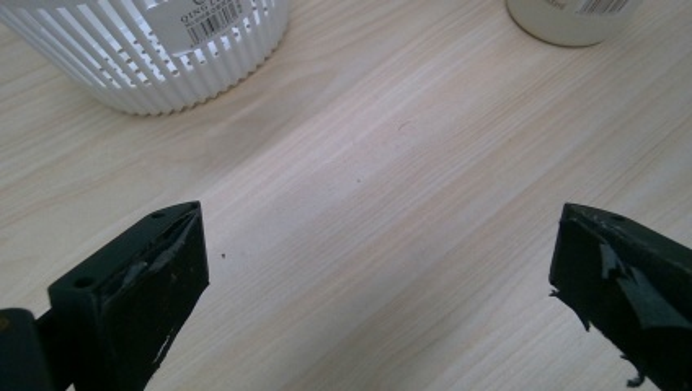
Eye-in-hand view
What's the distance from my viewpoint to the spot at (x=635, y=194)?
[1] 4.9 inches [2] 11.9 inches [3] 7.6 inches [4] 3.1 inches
[3] 7.6 inches
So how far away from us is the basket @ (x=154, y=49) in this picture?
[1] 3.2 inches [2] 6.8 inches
[2] 6.8 inches
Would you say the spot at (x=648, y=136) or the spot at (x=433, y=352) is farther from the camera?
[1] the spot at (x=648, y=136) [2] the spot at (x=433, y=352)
[1] the spot at (x=648, y=136)
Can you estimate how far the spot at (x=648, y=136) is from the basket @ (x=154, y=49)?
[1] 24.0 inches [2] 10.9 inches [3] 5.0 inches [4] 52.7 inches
[2] 10.9 inches
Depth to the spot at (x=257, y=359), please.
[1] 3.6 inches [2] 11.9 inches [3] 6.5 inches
[3] 6.5 inches
